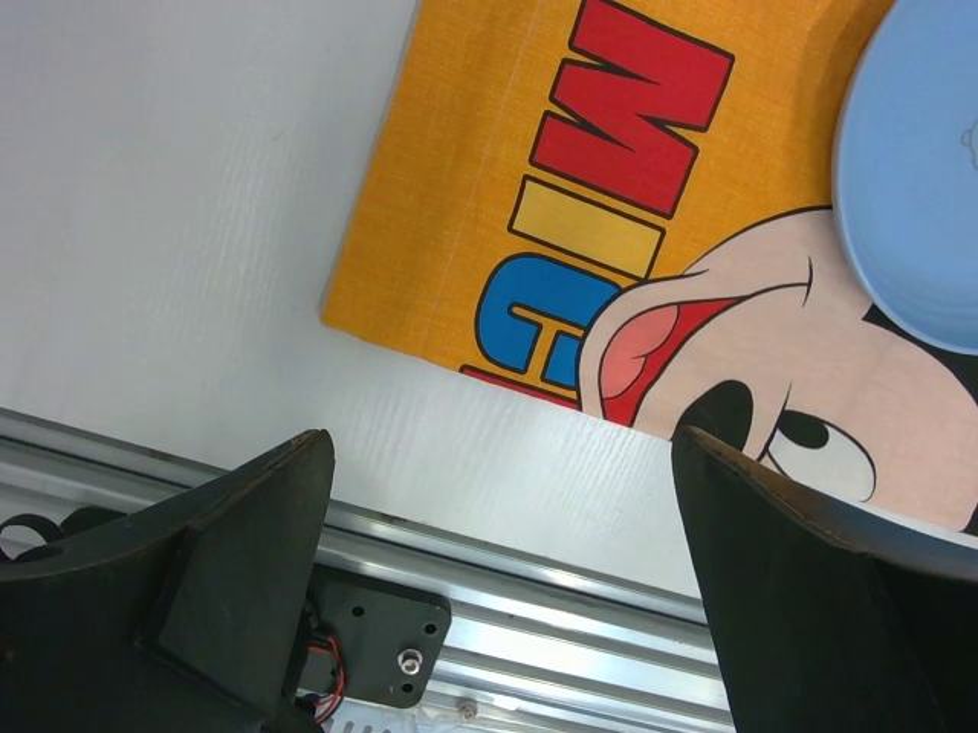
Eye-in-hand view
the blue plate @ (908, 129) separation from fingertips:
26.9 centimetres
